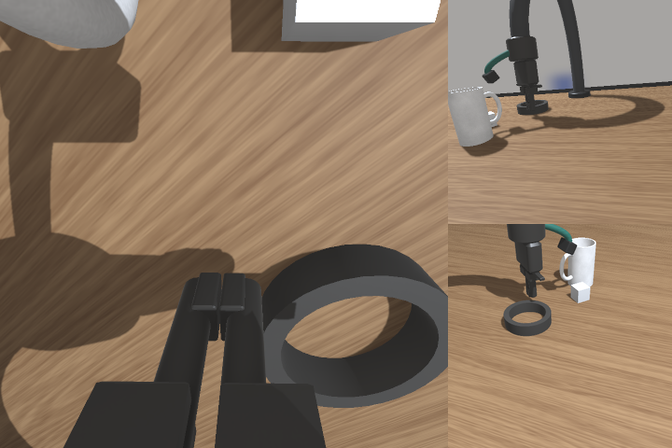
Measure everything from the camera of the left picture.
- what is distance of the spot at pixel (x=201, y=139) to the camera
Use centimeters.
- 10.7cm.
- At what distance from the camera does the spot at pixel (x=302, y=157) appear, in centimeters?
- Around 10.6cm.
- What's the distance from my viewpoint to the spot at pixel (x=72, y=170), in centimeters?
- Looks like 11.9cm.
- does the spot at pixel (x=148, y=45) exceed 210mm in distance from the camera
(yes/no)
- No
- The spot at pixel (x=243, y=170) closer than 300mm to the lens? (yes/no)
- Yes
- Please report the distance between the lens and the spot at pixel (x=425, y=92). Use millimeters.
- I'd say 90mm.
